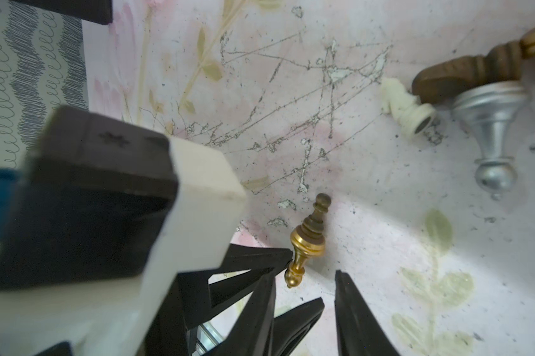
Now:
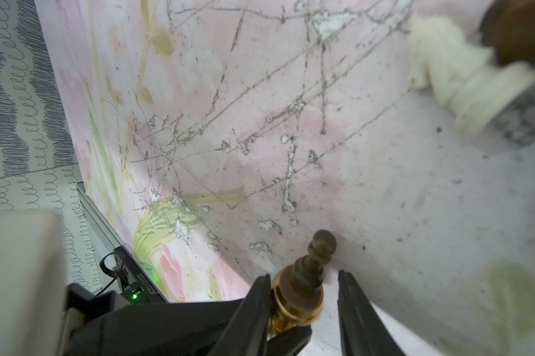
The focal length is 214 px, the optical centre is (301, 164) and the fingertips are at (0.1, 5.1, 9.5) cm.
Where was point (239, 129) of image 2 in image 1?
[269, 134]
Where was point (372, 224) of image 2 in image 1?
[359, 195]
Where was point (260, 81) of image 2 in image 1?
[289, 103]
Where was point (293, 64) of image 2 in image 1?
[313, 94]
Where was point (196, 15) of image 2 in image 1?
[245, 56]
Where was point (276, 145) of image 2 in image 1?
[297, 145]
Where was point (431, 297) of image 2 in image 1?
[394, 240]
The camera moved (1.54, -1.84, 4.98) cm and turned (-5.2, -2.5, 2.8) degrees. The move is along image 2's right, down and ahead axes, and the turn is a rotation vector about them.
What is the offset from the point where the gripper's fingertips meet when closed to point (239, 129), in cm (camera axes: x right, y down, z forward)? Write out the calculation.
Same point in image 1: (269, 134)
Lens distortion: small
Without the rotation = (269, 134) rotated by (5.2, 2.5, -2.8) degrees = (276, 116)
Parallax in x = 276 − 239 = 37 px
Pixels from centre = 276 − 301 = -25 px
Depth = (focal length × move right − pixels from centre × move ahead) ÷ parallax = (214 × 1.54 − (-25) × 4.98) ÷ 37 = (329.56 − (-124.5)) ÷ 37 = 454.06 ÷ 37 = 12.3 cm
Right of the camera = (x − centre x) × depth ÷ focal length = (239 − 301) × 12.3 ÷ 214 = -3.6 cm
Down from the camera = (y − centre y) × depth ÷ focal length = (129 − 164) × 12.3 ÷ 214 = -2.0 cm
Offset = (right, down, depth) − fingertips = (-3.6, -2.0, 12.3) − (0.1, 5.1, 9.5) = (-3.7, -7.1, 2.8) cm
Would the fingertips close on that exact spot? no
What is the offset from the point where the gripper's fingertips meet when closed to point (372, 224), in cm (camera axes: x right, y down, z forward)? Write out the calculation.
Same point in image 1: (359, 195)
Lens distortion: small
Without the rotation = (359, 195) rotated by (5.2, 2.5, -2.8) degrees = (370, 173)
Parallax in y = 173 − 224 = -51 px
Pixels from centre = 173 − 164 = 9 px
Depth = (focal length × move down − pixels from centre × move ahead) ÷ parallax = (214 × (-1.84) − 9 × 4.98) ÷ (-51) = (-393.76 − 44.82) ÷ (-51) = -438.58 ÷ (-51) = 8.6 cm
Right of the camera = (x − centre x) × depth ÷ focal length = (372 − 301) × 8.6 ÷ 214 = 2.9 cm
Down from the camera = (y − centre y) × depth ÷ focal length = (224 − 164) × 8.6 ÷ 214 = 2.4 cm
Offset = (right, down, depth) − fingertips = (2.9, 2.4, 8.6) − (0.1, 5.1, 9.5) = (2.8, -2.7, -0.9) cm
Would the fingertips close on that exact spot? no
